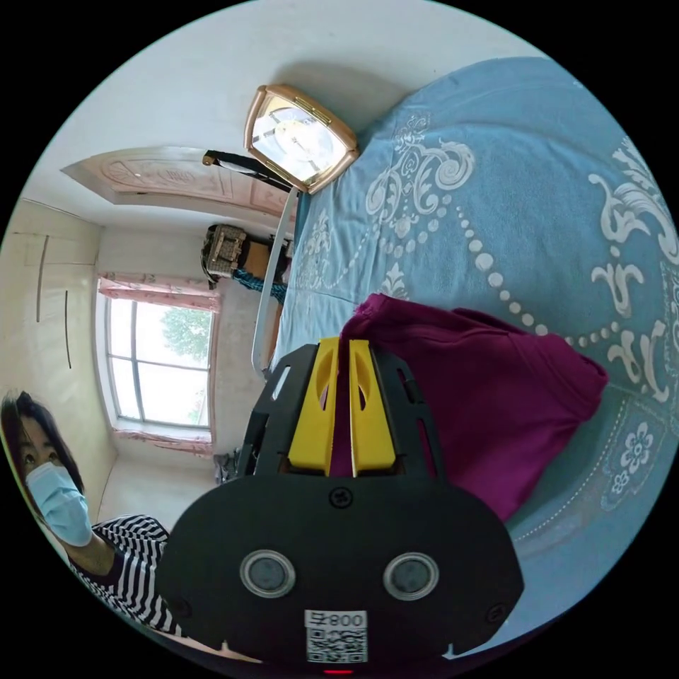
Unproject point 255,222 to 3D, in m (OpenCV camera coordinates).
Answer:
(-0.873, -1.231, 1.659)

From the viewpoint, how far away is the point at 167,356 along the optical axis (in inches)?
106.79

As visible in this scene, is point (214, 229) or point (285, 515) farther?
point (214, 229)

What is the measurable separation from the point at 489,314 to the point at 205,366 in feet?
12.81

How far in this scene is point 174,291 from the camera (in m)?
2.28

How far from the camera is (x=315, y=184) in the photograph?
25.23 inches

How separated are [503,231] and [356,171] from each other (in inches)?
19.14

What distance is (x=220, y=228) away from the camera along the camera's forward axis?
1.70 metres

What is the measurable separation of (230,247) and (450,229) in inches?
90.32

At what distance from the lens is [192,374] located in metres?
3.01

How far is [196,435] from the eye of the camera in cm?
317.6

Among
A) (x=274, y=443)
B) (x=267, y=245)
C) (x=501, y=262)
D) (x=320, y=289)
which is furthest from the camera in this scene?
(x=267, y=245)

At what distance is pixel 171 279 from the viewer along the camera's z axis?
7.192 ft

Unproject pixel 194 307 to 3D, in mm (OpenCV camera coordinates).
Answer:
(-2254, -579, 2491)

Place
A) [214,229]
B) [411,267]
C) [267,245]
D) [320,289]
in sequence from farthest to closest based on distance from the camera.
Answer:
1. [267,245]
2. [214,229]
3. [320,289]
4. [411,267]

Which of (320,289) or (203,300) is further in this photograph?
(203,300)

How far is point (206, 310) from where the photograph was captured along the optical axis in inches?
102.22

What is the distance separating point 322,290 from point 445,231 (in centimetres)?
37.1

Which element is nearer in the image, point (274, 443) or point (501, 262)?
point (274, 443)

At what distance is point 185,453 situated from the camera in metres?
2.97

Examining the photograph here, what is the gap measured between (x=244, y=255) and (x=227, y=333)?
4.749 feet

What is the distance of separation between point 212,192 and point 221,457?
4515 mm

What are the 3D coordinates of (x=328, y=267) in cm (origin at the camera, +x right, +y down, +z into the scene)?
(-3.9, -21.2, 51.2)
